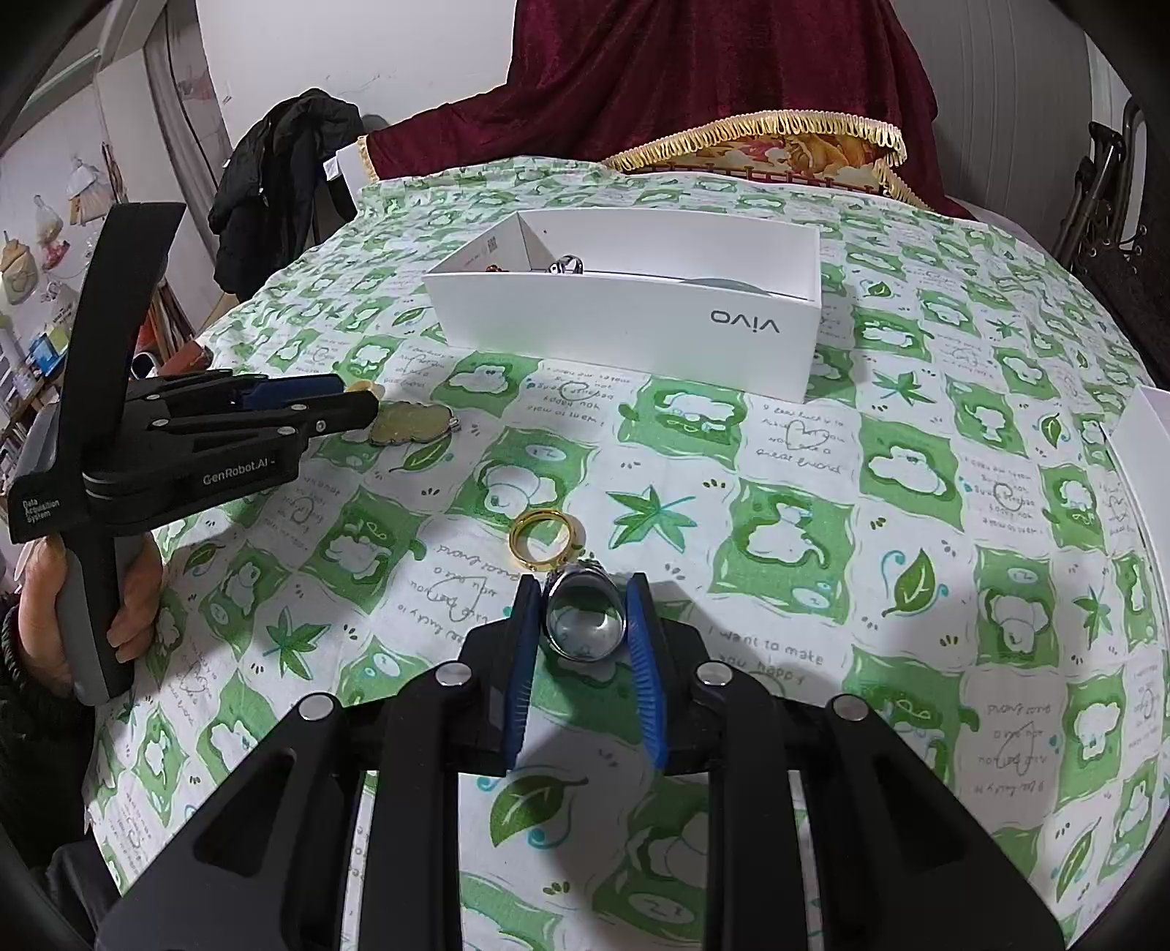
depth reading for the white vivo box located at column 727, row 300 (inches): 6
